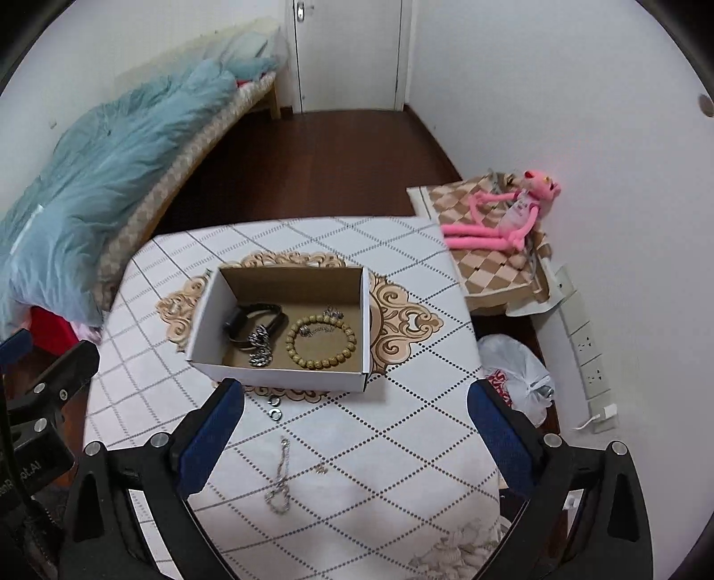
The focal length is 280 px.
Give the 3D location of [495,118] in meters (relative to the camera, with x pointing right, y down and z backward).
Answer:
(0.531, -0.700, -0.769)

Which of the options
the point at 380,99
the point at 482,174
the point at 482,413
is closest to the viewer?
the point at 482,413

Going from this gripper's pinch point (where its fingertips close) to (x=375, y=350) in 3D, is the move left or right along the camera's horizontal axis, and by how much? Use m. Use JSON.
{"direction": "right", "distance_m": 0.024}

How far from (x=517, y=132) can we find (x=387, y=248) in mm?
735

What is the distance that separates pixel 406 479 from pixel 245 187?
1.44 meters

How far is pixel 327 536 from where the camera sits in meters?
0.21

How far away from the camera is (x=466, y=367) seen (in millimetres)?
307

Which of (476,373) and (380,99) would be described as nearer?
(476,373)

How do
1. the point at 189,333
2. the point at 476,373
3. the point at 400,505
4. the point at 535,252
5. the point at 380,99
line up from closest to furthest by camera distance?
the point at 400,505 → the point at 476,373 → the point at 189,333 → the point at 535,252 → the point at 380,99

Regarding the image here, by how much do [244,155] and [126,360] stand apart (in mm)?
1616

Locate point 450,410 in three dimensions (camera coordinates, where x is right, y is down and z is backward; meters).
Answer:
(0.108, 0.121, -0.280)

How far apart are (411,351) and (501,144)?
0.92 meters

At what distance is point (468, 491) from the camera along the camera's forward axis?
0.747ft

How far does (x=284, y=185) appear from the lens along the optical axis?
4.149ft

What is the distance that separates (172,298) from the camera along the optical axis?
360mm

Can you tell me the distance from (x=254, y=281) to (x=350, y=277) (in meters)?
0.12

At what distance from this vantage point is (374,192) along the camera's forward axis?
4.054ft

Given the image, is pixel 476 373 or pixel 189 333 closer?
pixel 476 373

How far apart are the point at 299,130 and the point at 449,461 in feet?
6.84

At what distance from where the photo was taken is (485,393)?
0.09 m

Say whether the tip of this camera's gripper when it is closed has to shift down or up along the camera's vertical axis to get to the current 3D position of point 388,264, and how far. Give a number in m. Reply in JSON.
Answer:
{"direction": "up", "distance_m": 0.093}

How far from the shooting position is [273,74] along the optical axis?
52.21 inches

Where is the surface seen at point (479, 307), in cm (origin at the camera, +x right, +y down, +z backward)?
(31.5, 1.0, -64.5)

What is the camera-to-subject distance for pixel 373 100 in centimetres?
184.6

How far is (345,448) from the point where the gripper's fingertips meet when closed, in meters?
0.17

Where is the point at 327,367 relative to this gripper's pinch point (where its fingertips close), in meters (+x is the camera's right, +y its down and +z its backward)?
(-0.032, 0.036, -0.177)
